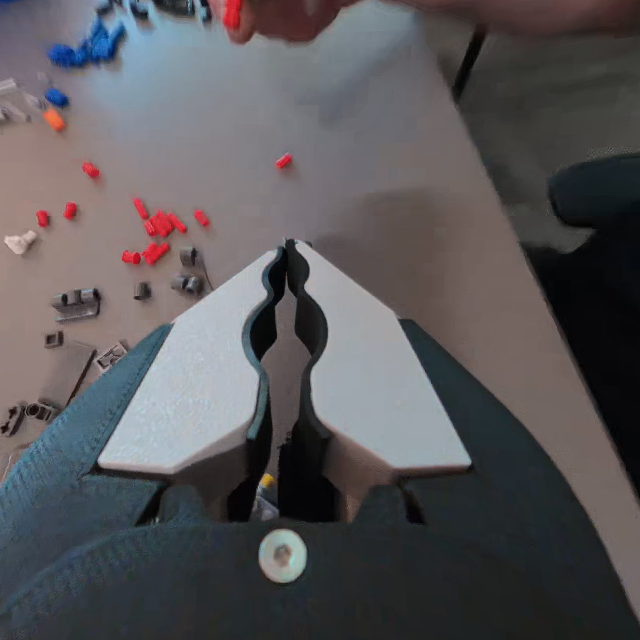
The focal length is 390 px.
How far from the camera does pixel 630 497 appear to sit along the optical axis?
0.182 m

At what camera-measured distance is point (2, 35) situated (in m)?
0.271

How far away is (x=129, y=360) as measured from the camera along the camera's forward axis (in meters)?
0.082

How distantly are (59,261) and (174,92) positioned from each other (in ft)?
0.472

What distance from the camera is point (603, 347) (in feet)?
0.816

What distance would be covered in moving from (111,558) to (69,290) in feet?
0.627

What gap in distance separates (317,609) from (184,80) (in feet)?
1.020

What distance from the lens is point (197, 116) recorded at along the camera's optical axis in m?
0.246

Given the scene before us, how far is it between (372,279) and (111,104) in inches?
8.76

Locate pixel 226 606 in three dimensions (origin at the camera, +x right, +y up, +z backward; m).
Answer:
(-0.011, -0.033, -0.047)

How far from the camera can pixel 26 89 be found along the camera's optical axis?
253 millimetres

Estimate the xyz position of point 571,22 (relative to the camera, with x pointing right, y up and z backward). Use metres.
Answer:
(0.166, 0.202, -0.259)

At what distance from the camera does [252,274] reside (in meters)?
0.112

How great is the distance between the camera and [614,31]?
280 mm

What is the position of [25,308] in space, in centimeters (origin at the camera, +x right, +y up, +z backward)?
(-16.6, 0.8, -20.1)

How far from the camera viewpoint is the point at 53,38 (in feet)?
0.887
